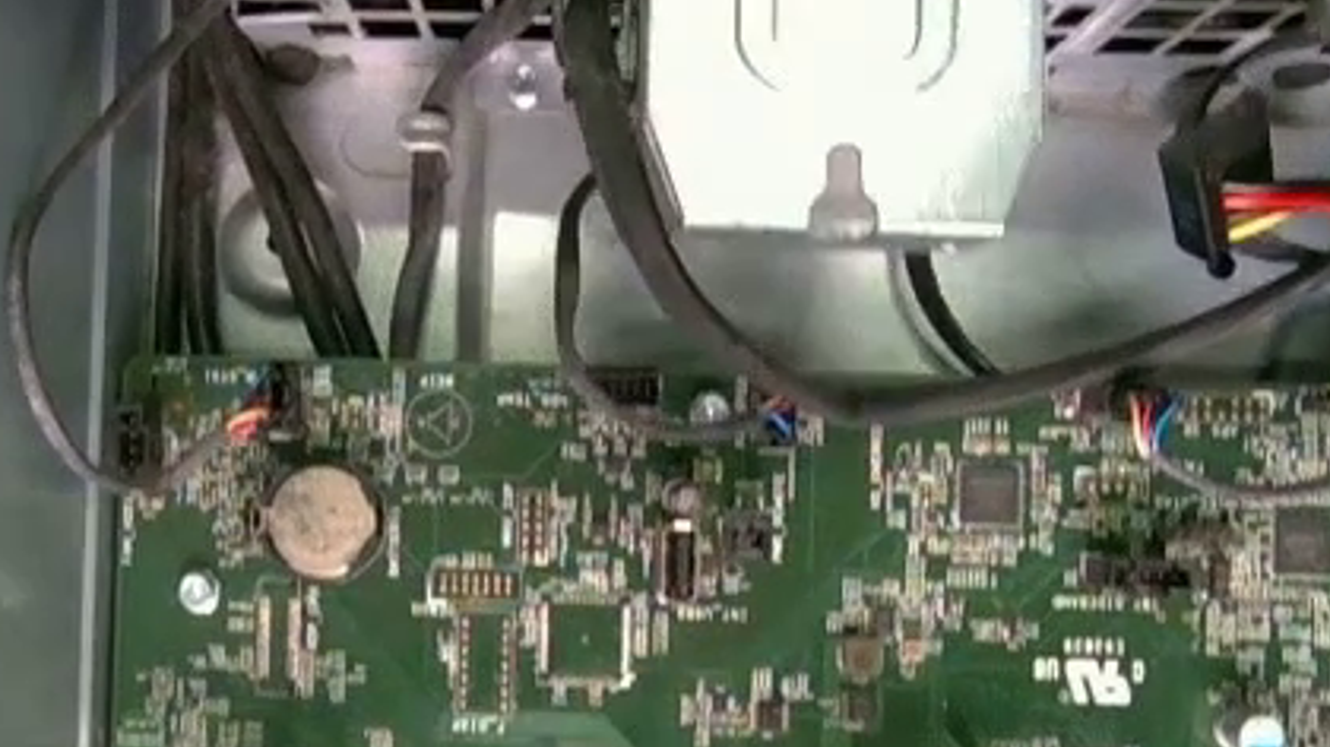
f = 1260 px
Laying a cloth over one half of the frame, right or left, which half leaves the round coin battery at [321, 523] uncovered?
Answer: right
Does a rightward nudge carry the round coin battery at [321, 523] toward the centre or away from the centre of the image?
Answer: toward the centre
